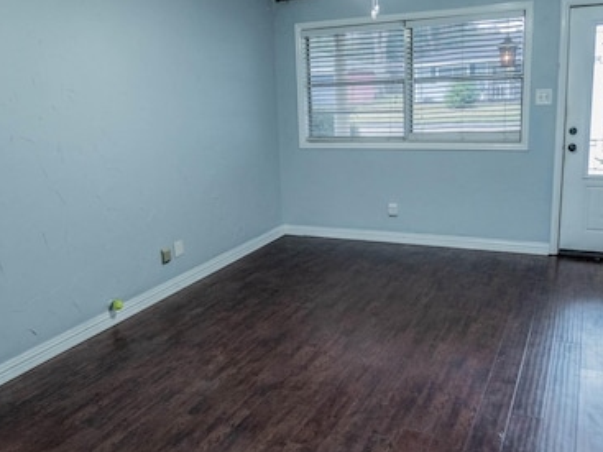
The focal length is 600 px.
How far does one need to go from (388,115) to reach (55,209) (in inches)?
129

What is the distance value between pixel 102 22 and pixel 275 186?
104 inches

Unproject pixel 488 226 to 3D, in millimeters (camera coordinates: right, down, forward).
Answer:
(1657, 1, 5418)

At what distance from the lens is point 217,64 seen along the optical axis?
16.2 ft

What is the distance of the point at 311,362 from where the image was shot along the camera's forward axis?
3.38 m

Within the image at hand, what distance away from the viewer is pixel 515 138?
5226mm

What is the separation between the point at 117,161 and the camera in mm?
3922

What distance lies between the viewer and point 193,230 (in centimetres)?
474

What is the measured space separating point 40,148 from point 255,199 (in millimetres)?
2530

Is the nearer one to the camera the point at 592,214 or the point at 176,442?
the point at 176,442

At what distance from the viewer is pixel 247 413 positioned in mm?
2879

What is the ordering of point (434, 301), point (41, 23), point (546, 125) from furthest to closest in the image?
1. point (546, 125)
2. point (434, 301)
3. point (41, 23)

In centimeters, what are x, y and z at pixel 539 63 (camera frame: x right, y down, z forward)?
(193, -132, 498)

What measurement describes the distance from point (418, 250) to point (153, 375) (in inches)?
117

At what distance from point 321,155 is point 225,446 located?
374cm

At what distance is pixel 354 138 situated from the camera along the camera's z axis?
19.1ft

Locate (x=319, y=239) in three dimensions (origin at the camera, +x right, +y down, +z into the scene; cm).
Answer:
(17, 13, 602)

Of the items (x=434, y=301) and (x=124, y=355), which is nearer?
(x=124, y=355)

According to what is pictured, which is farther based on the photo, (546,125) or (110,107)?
(546,125)

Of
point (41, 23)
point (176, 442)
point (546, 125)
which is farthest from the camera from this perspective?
point (546, 125)

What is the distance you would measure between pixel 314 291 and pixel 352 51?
8.05 ft

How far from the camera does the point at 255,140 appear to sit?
5590 mm

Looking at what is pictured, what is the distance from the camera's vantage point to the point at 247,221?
5540 mm
